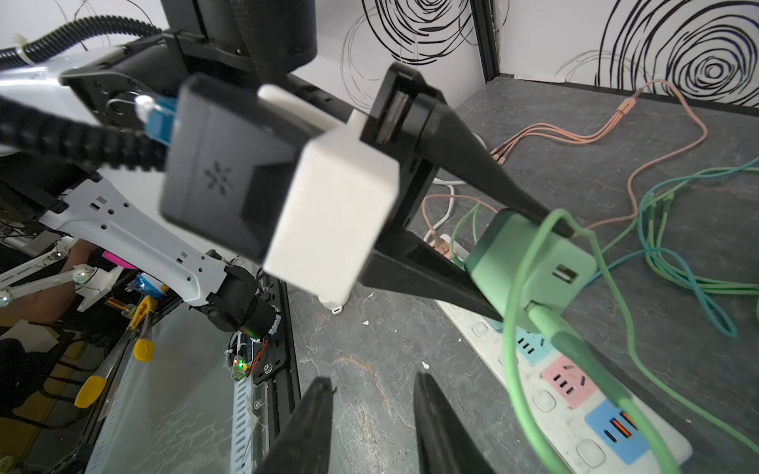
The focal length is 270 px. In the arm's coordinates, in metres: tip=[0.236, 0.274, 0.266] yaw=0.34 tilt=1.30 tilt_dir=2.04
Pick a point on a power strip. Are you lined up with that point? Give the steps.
Power strip: pixel (575, 427)
Where the gripper would land if it went straight down: below the picture
Offset right in the picture ≈ 0.085 m
Offset up in the picture ≈ 0.022 m
Picture right, in the arm's axes = (cos(yaw), sin(yaw)) = (cos(0.34), sin(0.34)) = (0.943, 0.333)
Picture up, in the arm's axes = (-sin(yaw), cos(yaw)) = (-0.333, 0.943)
Move = offset right × picture right + offset up × picture up = 0.085 × (0.943, 0.333) + 0.022 × (-0.333, 0.943) = (0.073, 0.049) m
Target = tip + move = (0.236, 0.274) + (0.073, 0.049) = (0.309, 0.323) m
Length of the move = √(0.073² + 0.049²) = 0.088 m
Lined up (within 0.02 m)? 0.088 ≥ 0.02, so no
